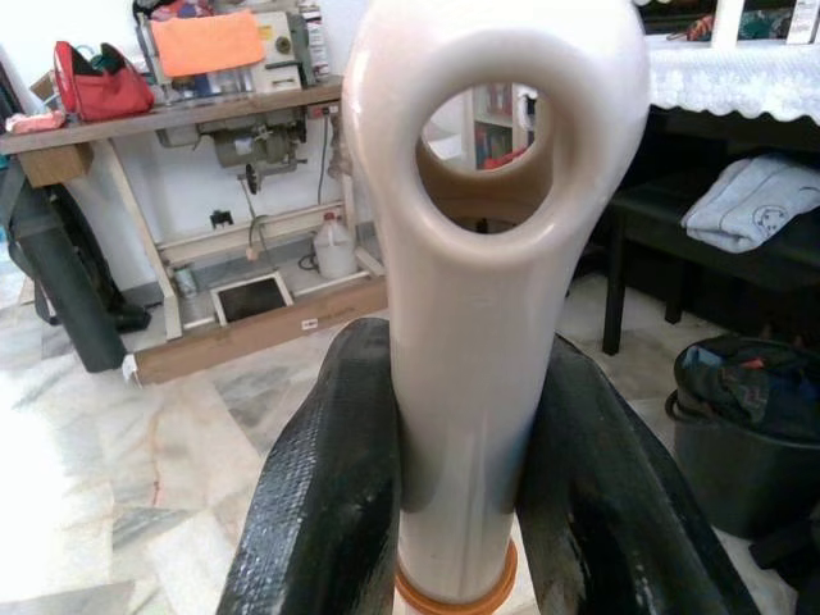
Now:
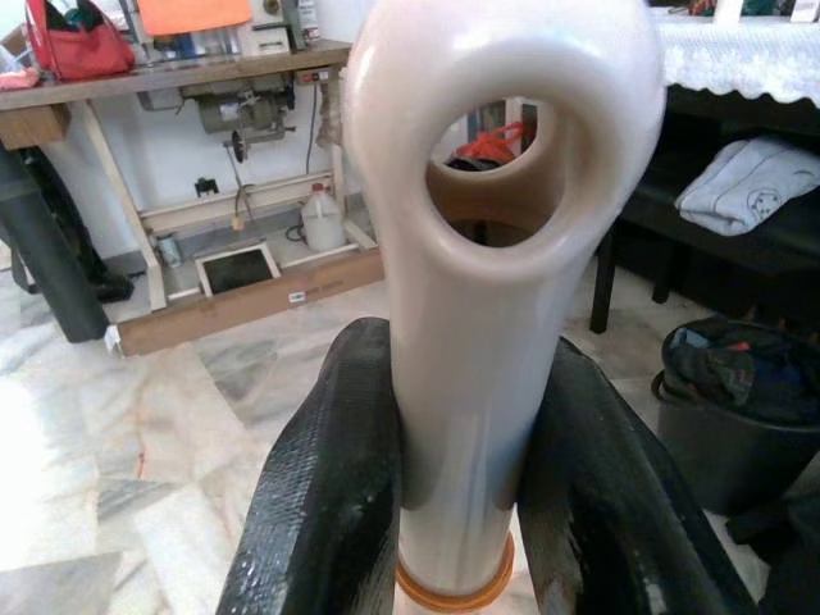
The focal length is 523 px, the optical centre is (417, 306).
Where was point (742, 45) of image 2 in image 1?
[739, 67]
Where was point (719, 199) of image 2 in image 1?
[725, 216]
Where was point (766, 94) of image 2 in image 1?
[766, 113]
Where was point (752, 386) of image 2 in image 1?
[768, 403]
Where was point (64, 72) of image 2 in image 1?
[88, 113]
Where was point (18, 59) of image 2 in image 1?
[46, 103]
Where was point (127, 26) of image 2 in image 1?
[147, 69]
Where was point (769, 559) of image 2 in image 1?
[795, 583]
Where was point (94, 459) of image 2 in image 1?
[110, 487]
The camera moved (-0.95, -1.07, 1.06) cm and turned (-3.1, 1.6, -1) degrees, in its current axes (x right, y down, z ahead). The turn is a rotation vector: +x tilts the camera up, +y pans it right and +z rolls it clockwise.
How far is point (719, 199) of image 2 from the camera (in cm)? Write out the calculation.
In image 1: (725, 216)
Lens distortion: small
Corrected for the turn = (725, 216) rotated by (3.1, -1.6, 1) degrees = (710, 194)
Shift in x = 710 − 719 = -9 px, too small to triangulate
Estimated depth ≈ 95.6 cm
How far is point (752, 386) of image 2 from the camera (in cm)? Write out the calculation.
In image 1: (768, 403)
Lens distortion: small
Corrected for the turn = (768, 403) rotated by (3.1, -1.6, 1) degrees = (743, 378)
Shift in x = 743 − 752 = -9 px, too small to triangulate
Estimated depth ≈ 87.3 cm
